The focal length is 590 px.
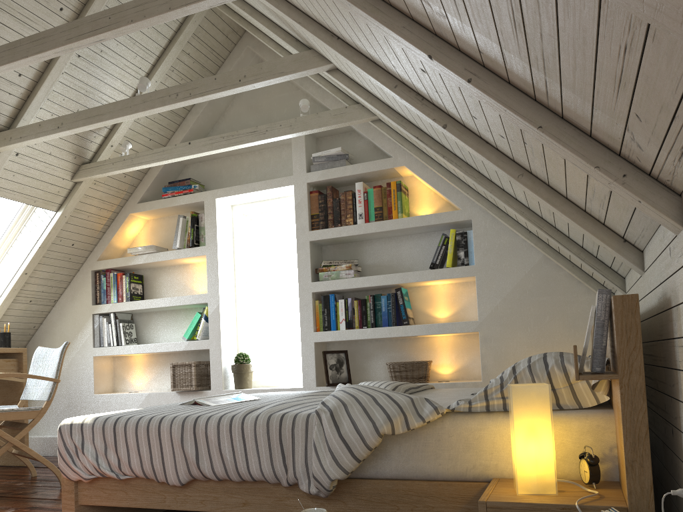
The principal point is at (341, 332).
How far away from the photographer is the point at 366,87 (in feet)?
8.03

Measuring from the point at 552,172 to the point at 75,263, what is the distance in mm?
3872

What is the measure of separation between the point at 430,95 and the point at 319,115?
162cm

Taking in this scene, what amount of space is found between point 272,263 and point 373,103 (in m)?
1.96

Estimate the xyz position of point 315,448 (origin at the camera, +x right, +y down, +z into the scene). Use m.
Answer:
(-0.07, 0.32, 1.61)

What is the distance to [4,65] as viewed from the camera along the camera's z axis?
2394mm

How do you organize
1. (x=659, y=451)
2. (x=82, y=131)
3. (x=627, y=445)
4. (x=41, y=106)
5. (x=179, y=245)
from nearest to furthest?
(x=627, y=445) → (x=659, y=451) → (x=82, y=131) → (x=41, y=106) → (x=179, y=245)

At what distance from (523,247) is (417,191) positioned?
820 millimetres

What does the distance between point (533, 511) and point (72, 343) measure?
161 inches

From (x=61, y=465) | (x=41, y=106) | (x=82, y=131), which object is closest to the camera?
(x=61, y=465)

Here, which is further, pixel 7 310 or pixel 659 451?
pixel 7 310

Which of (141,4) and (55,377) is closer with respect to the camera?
(141,4)

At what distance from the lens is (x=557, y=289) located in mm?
3215

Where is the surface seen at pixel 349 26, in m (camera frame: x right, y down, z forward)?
(0.02, -0.86, 1.64)

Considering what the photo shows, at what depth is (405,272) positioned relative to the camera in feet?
12.3

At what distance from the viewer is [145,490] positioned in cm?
198

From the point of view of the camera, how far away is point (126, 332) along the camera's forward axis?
14.4 feet

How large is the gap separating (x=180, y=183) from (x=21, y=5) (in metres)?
1.46

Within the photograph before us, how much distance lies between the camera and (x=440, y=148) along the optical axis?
2.37 m

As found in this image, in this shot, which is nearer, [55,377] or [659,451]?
[659,451]

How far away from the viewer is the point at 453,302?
3624mm

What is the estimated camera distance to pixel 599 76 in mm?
811

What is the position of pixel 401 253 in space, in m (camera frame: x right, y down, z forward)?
(0.38, -0.50, 3.76)
